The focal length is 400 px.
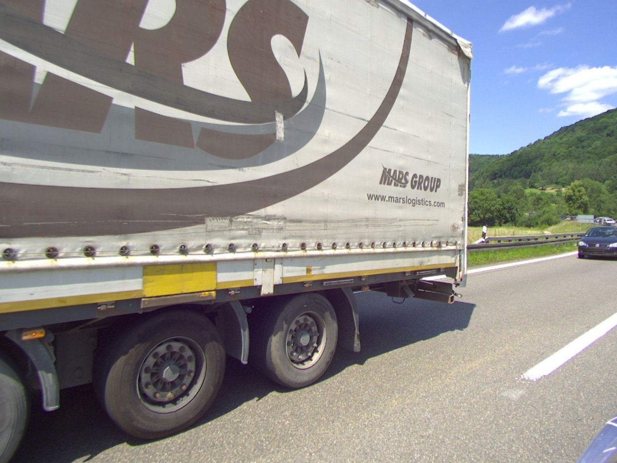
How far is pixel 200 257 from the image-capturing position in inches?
113

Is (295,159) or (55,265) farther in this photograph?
(295,159)

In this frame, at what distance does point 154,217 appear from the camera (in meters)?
2.63

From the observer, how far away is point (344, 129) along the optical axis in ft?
12.8

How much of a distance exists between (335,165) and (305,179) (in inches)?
16.4

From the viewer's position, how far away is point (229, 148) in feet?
9.92

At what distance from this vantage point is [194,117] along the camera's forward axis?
111 inches

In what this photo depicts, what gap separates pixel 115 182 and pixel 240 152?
0.95 m

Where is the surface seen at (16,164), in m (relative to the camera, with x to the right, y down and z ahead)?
(-1.58, -0.35, 2.12)

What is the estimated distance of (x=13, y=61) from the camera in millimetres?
2097

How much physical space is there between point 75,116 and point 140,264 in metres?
0.95

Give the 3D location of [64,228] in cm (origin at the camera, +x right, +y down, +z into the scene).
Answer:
(-141, -1, 229)

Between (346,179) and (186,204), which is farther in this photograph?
(346,179)

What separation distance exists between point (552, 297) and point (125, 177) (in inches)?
339

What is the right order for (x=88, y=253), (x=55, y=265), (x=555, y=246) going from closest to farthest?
(x=55, y=265)
(x=88, y=253)
(x=555, y=246)

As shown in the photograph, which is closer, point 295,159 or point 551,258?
point 295,159

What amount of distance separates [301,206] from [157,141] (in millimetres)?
1362

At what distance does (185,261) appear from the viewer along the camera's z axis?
2812 mm

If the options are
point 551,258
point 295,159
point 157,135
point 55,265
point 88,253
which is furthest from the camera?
point 551,258

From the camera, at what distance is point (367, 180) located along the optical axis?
417 cm

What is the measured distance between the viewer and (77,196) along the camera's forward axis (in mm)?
2325

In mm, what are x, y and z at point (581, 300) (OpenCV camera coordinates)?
(5390, 1299, 8119)

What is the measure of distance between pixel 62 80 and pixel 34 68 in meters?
0.14
